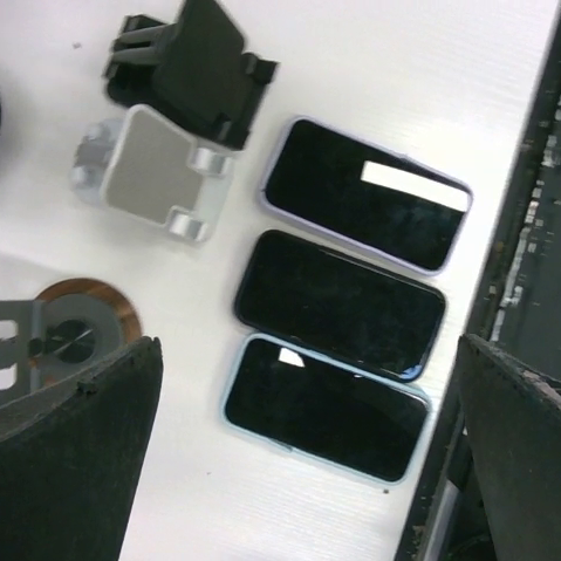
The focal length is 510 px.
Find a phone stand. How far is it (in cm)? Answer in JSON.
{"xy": [183, 70], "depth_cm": 30.4}
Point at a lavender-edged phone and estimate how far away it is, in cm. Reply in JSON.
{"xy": [341, 186], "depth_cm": 37.6}
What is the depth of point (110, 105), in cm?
38.8
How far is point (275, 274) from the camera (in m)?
0.377
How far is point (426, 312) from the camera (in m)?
0.376
